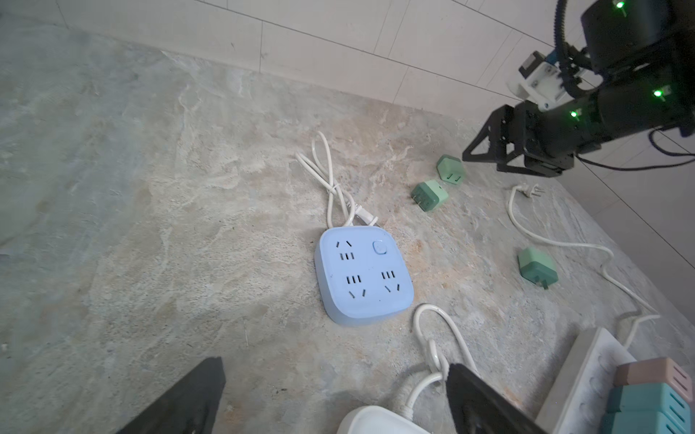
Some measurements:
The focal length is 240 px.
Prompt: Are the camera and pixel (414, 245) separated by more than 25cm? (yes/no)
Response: yes

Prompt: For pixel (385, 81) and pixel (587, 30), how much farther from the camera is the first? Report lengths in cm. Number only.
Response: 34.3

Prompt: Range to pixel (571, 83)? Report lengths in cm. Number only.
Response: 29.0

